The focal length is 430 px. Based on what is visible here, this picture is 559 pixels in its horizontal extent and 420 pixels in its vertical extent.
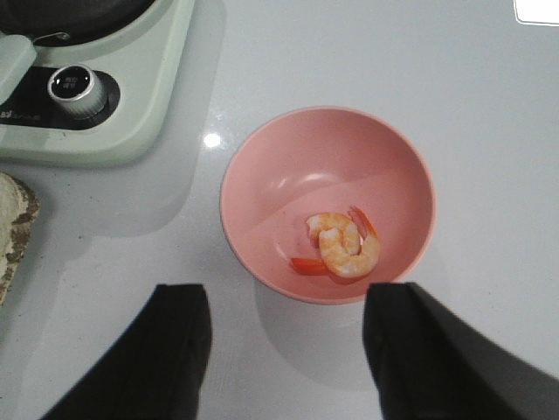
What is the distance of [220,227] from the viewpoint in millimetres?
331

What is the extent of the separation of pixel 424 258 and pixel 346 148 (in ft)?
0.320

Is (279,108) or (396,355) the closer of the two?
(396,355)

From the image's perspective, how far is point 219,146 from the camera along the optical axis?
1.177 feet

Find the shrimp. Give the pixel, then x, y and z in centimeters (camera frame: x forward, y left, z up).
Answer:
(342,246), at (29.8, -4.6, -3.2)

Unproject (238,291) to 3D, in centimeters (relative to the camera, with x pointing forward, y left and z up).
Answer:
(31.1, 2.7, -6.6)

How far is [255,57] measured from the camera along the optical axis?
394mm

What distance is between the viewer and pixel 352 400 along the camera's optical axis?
0.278m

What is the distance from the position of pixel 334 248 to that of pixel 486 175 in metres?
0.138

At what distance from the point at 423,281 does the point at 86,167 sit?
0.259 metres

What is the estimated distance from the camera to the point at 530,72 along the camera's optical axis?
37.2cm

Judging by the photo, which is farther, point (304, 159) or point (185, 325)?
point (304, 159)

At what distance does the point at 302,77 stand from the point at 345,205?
0.133m

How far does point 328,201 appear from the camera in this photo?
0.322 m

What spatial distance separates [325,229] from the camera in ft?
1.006

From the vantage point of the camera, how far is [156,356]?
81 millimetres

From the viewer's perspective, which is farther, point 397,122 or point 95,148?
point 397,122

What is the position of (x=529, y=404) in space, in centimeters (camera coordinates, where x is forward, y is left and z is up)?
(6.3, -3.7, -3.0)

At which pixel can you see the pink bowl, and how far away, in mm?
[263, 175], 307 mm
